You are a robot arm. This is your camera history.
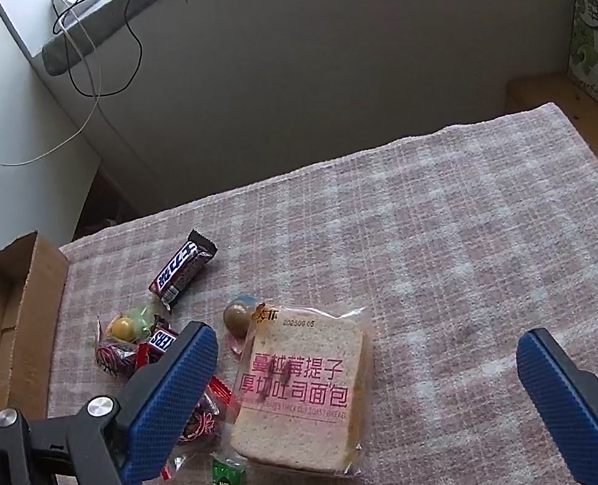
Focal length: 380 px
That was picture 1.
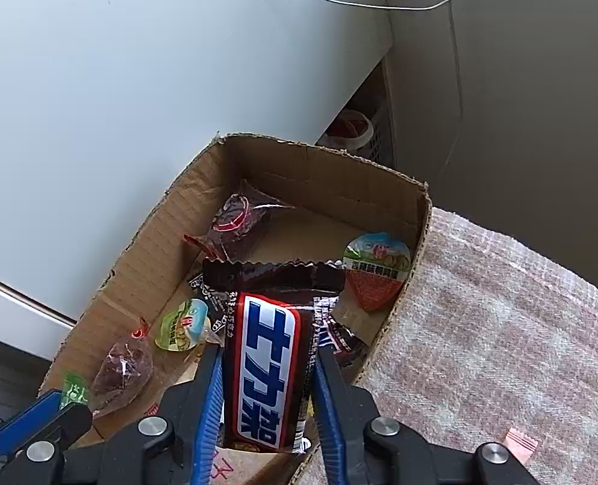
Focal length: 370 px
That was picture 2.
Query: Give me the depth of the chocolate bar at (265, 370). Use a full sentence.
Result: The camera sees the chocolate bar at (265, 370) at a depth of 10.4 cm.
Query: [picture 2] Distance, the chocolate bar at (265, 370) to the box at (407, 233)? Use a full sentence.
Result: The actual distance between the chocolate bar at (265, 370) and the box at (407, 233) is close to 16.3 cm.
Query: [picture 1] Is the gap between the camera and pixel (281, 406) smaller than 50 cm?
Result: yes
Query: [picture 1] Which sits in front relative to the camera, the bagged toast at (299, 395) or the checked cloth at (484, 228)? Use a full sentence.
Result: In the depth comparison of the bagged toast at (299, 395) and the checked cloth at (484, 228), the closer one is the bagged toast.
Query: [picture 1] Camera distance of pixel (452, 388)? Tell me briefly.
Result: Pixel (452, 388) sits 22.2 cm from the camera.
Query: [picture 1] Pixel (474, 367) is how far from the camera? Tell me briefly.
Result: Pixel (474, 367) lies at roughly 22.4 cm from the camera.
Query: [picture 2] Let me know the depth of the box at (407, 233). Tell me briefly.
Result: The box at (407, 233) is at a depth of 23.8 cm.
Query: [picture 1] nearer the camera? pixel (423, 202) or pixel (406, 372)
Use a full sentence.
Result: The nearer to the camera, of pixel (423, 202) and pixel (406, 372), is pixel (406, 372).
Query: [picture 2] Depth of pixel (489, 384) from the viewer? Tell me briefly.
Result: Pixel (489, 384) sits 19.2 cm from the camera.
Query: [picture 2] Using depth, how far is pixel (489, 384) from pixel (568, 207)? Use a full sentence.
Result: Taking depth into account, pixel (489, 384) and pixel (568, 207) are 55.3 cm apart.
